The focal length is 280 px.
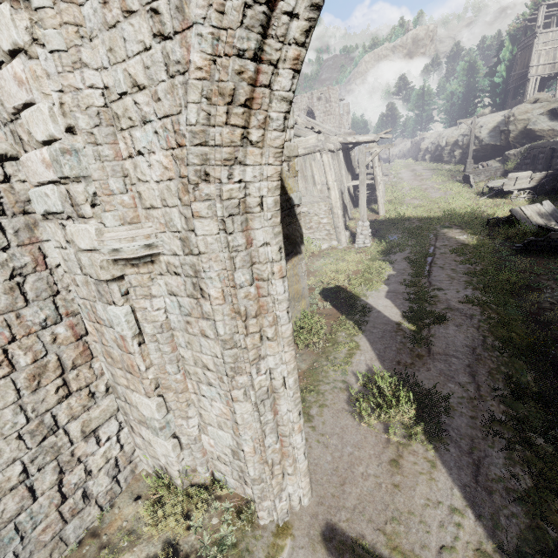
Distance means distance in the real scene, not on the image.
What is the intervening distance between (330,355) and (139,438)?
487 centimetres

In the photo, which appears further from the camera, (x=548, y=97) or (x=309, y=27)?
(x=548, y=97)

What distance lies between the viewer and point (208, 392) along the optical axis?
14.4ft

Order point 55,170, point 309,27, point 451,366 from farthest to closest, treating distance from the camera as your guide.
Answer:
point 451,366
point 55,170
point 309,27

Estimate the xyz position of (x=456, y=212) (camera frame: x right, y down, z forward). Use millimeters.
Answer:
(9574, -3599, 15055)

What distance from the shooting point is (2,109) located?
3.58 metres

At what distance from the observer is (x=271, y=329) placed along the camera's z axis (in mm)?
3436

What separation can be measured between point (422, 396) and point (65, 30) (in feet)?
26.1

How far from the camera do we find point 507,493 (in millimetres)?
4340

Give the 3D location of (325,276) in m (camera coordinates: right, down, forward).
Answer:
(2.05, -0.10, 12.27)

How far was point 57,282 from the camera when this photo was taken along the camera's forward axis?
4324 millimetres

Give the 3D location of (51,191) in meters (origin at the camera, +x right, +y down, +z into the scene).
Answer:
(-2.93, -1.13, 3.59)

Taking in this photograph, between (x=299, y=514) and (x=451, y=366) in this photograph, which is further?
(x=451, y=366)

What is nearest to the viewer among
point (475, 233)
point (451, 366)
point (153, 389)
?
point (153, 389)

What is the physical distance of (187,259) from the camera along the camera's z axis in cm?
353

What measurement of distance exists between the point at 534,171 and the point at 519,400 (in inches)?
903

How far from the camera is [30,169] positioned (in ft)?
11.9

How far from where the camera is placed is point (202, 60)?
2.27m

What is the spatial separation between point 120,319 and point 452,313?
8.67 m

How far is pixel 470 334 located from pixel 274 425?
249 inches

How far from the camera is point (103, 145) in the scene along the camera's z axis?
3264mm

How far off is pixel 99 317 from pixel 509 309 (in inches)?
407

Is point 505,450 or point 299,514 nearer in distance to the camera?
point 299,514
